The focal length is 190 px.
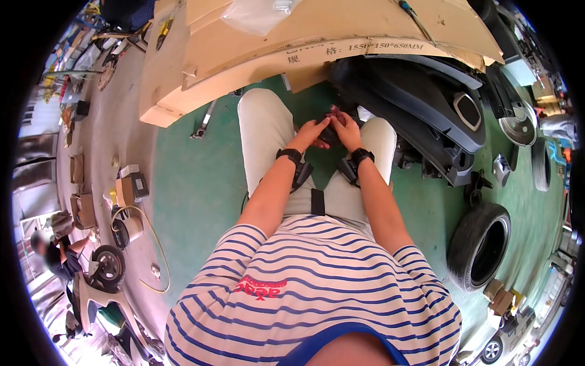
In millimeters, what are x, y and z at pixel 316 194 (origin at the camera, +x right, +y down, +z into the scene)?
(45, -5, 470)

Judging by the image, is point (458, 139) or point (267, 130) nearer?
point (267, 130)

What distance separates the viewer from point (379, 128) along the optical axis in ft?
1.677

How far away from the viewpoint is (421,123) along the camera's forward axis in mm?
635

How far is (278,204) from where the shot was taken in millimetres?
364

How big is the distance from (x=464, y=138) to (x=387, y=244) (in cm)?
68.9

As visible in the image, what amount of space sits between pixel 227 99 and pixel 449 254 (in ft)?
5.371

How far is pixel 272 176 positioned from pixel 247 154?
13.8cm

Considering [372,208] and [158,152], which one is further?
[158,152]

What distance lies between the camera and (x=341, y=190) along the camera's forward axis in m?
0.467

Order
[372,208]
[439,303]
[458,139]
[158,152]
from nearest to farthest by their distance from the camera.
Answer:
[439,303] → [372,208] → [458,139] → [158,152]

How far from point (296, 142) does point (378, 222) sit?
272mm

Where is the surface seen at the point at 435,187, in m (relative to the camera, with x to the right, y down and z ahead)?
(0.789, -0.053, 0.875)

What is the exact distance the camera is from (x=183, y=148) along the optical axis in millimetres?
885

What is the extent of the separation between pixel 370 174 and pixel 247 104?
1.197ft

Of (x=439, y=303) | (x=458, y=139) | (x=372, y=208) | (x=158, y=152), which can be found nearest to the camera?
(x=439, y=303)

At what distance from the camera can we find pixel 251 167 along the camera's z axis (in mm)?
471

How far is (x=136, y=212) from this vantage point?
1006 millimetres

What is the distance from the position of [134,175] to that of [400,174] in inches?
60.09

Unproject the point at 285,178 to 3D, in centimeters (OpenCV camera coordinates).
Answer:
(-2.7, -3.8, 39.6)

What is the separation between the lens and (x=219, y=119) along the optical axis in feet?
2.839

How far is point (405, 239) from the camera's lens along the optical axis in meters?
0.309

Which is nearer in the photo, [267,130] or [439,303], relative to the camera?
[439,303]
